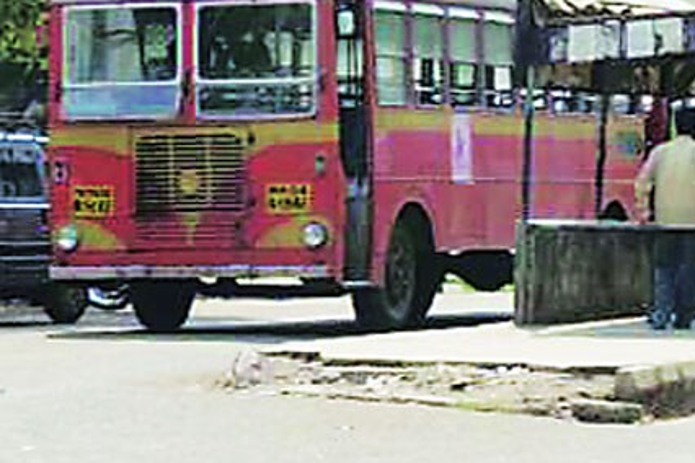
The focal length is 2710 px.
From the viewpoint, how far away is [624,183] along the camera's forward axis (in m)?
27.0

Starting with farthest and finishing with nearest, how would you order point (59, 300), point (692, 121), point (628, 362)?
point (59, 300) > point (692, 121) > point (628, 362)

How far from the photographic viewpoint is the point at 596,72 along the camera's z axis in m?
22.4

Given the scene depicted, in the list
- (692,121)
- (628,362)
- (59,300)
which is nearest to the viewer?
(628,362)

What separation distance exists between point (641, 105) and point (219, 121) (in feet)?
19.9

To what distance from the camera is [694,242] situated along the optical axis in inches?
793

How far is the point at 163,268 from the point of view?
74.6ft

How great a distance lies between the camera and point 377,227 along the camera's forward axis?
75.0 ft

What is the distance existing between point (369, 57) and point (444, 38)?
1544 millimetres

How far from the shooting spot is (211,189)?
22.5m

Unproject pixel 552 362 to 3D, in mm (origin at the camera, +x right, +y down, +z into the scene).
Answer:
(1228, 788, 16260)

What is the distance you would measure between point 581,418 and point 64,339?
7.85m

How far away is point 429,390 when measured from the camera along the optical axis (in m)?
16.0

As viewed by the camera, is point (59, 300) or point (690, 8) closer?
point (690, 8)

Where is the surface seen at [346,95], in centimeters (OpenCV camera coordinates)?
(-1, -113, 2254)

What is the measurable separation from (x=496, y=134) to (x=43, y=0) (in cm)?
1007

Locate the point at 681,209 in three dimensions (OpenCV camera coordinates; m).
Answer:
(2.50, -0.16, 20.24)

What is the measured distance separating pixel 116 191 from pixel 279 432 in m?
8.53

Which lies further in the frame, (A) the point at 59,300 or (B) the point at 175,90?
(A) the point at 59,300

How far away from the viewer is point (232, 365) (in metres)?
18.1

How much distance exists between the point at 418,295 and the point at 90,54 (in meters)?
3.60

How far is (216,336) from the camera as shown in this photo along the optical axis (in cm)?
2312

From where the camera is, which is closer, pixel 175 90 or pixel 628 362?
pixel 628 362
